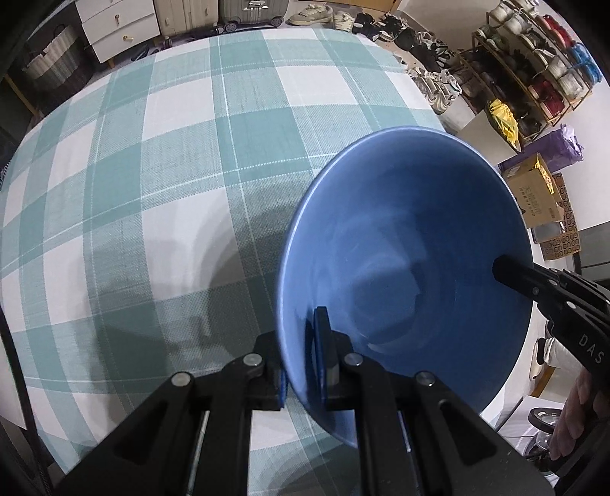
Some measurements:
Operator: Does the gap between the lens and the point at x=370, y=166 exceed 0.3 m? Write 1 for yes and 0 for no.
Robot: 0
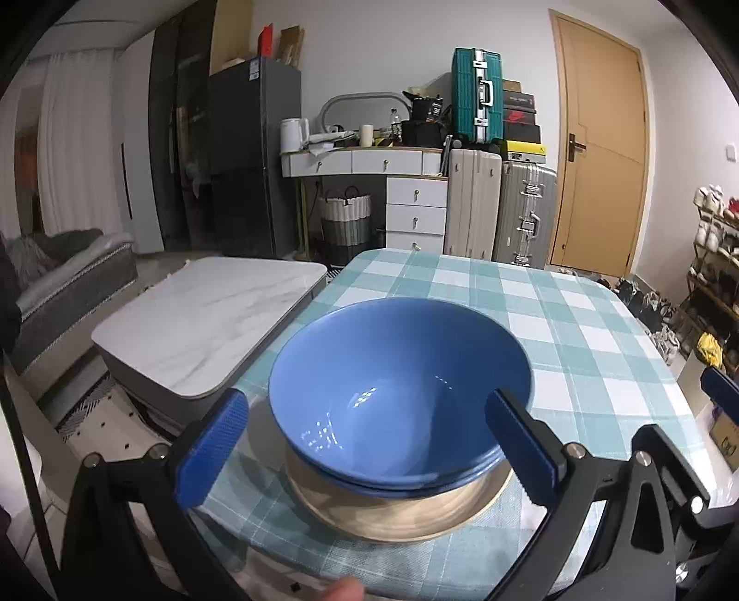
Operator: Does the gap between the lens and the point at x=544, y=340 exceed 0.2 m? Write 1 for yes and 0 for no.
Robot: 1
